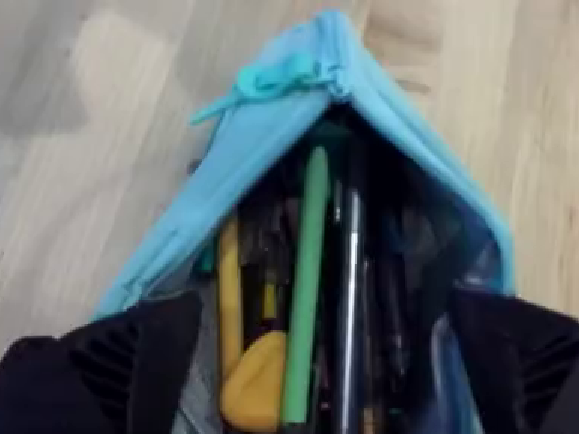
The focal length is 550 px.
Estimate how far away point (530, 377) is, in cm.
14.4
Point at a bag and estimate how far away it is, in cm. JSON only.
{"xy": [288, 90], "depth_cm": 21.1}
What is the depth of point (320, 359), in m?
0.221
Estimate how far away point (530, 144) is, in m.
0.325
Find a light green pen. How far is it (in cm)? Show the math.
Position in the image: (314, 226)
Edge pixels: (292, 431), (319, 146)
Size in the image = √((319 - 292)² + (431 - 146)²) = 286 px
Real size ≈ 11.4 cm
Distance = focal length · real size / size in the image = 550 · 11.4 / 286 = 21.9 cm
